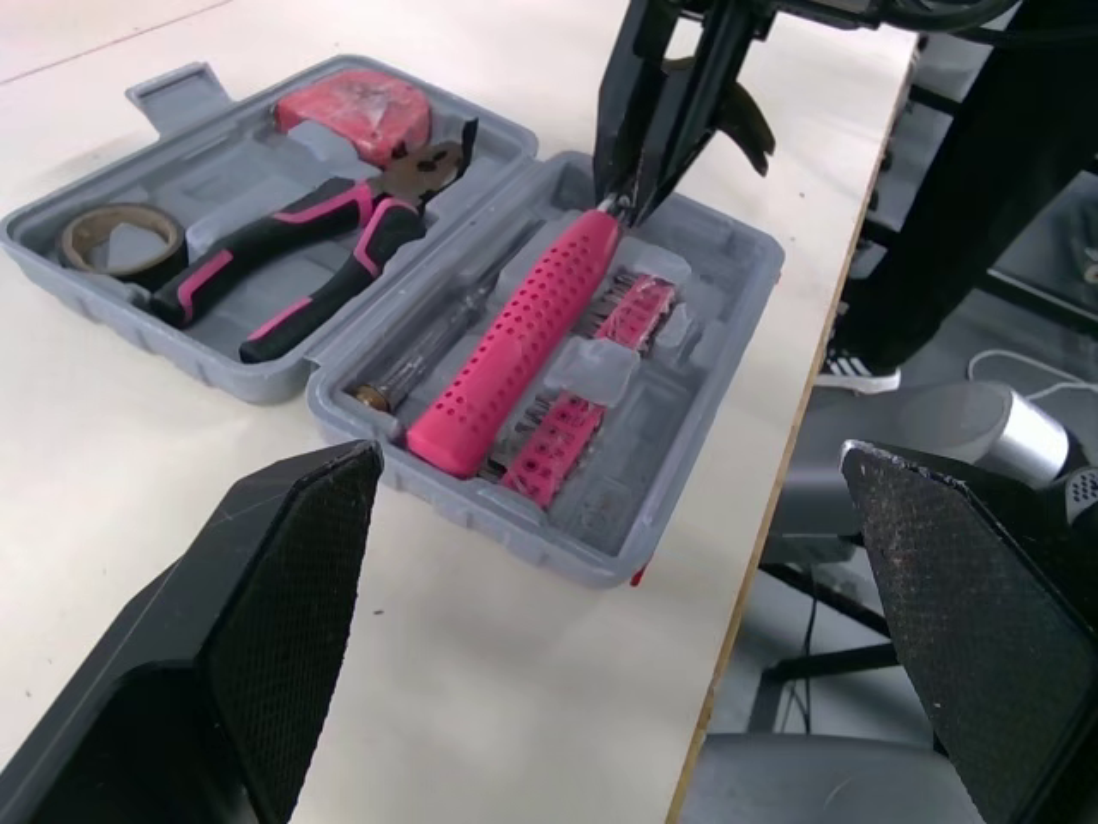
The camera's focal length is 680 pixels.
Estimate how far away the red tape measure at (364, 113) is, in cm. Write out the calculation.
Actual size ≈ 6.5 cm
Edges: (298, 89), (428, 137)
Size in pixels = √((428 − 298)² + (137 − 89)²) = 139 px
Depth = focal length × actual size ÷ size in pixels = 680 × 6.5 ÷ 139 = 31.8 cm
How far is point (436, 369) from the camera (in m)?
0.24
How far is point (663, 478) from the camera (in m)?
0.22
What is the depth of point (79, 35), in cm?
34.2
